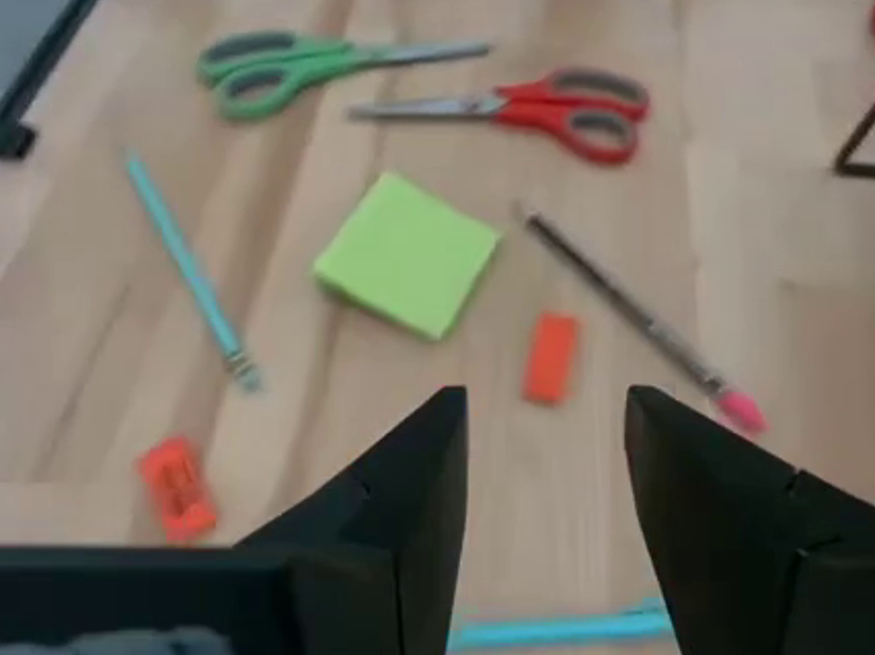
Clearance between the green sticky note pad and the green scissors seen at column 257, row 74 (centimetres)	9.5
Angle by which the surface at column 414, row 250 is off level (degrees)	11
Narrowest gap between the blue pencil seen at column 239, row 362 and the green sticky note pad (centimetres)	4.9
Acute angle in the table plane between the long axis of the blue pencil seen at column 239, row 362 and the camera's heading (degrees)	29
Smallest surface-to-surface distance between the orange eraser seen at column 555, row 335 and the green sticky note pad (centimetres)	3.9
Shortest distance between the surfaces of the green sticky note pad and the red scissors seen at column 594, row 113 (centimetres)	6.4
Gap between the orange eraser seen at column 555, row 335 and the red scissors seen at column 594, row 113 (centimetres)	11.4
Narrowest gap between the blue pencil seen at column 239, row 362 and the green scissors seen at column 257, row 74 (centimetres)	5.8
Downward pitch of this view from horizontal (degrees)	62
